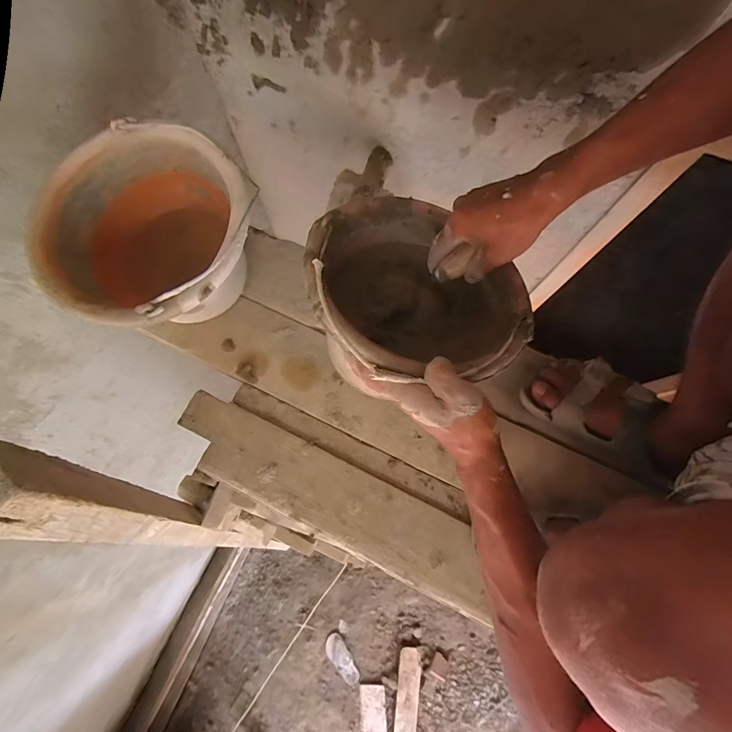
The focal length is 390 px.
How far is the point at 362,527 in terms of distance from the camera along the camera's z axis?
1.630ft

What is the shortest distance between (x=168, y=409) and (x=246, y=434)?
2.569ft

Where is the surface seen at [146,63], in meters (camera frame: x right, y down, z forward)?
(-0.373, -0.515, 0.657)

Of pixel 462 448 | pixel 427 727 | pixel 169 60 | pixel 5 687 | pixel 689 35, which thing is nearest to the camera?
pixel 462 448

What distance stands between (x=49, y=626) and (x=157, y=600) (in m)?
0.76

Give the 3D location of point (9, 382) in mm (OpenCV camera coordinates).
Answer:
(-632, 29, 685)

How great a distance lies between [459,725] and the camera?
7.059 ft

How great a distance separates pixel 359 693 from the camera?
217.8 cm

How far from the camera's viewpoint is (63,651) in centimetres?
120.4

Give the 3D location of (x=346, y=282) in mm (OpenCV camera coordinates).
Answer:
(-21, -92, 427)

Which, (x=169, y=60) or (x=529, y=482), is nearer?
(x=529, y=482)

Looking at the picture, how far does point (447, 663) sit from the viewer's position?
2.23 metres

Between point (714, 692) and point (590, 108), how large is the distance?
25.30 inches

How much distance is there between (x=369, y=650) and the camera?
2.24 metres

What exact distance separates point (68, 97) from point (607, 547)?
2.715ft

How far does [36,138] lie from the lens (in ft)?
1.82

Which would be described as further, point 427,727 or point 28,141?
point 427,727

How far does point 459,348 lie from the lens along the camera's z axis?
44.5 cm

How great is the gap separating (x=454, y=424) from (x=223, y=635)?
8.715 feet

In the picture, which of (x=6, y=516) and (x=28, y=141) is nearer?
(x=6, y=516)

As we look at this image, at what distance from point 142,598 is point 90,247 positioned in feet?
5.48

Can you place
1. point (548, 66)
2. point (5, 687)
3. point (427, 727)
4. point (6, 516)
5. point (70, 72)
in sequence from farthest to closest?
point (427, 727) > point (5, 687) > point (70, 72) > point (548, 66) > point (6, 516)

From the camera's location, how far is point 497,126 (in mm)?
612
